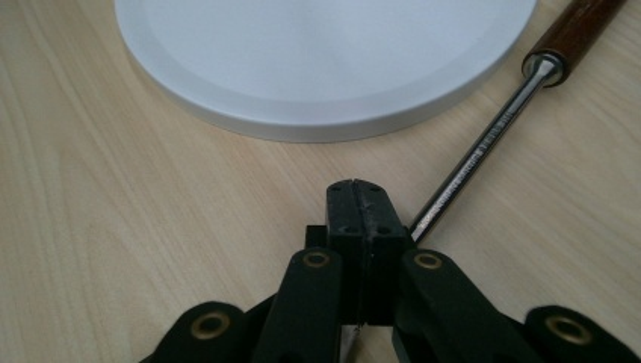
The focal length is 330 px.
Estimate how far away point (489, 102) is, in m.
0.138
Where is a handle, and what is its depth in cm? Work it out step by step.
Pixel: (566, 41)
Edge pixels: (556, 21), (588, 46)
Size in the image = √((588 - 556)² + (46 - 21)²) = 41 px
Actual size ≈ 1.6 cm
Distance from the camera = focal length · actual size / size in the image = 330 · 1.6 / 41 = 12.9 cm
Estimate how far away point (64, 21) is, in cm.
17.6
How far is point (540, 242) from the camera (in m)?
0.114
